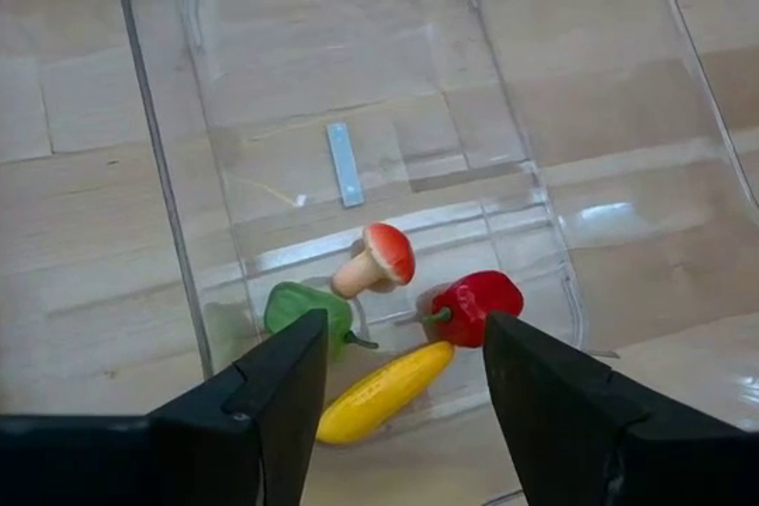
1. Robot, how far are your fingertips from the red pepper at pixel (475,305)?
0.085 m
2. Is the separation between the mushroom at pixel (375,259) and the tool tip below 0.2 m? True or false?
true
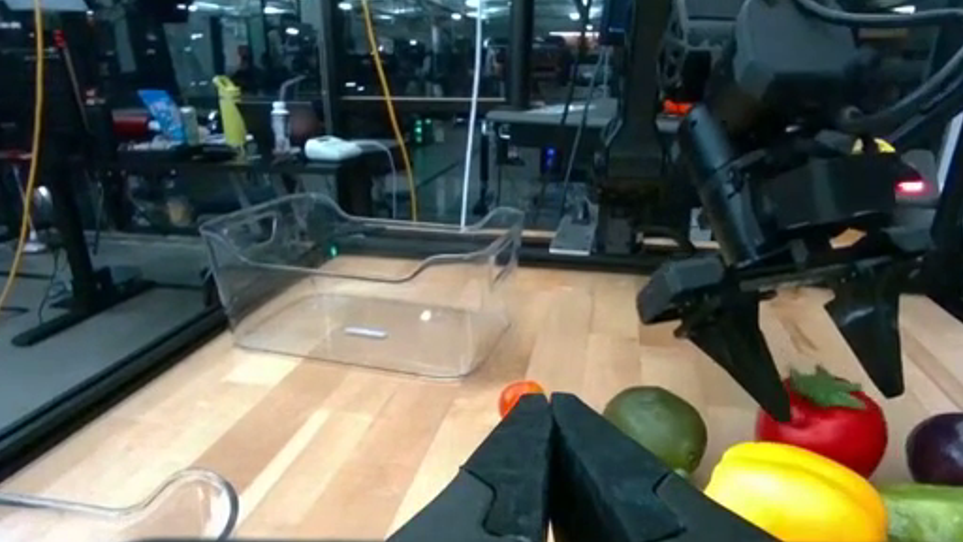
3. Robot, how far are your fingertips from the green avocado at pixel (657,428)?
0.270 m
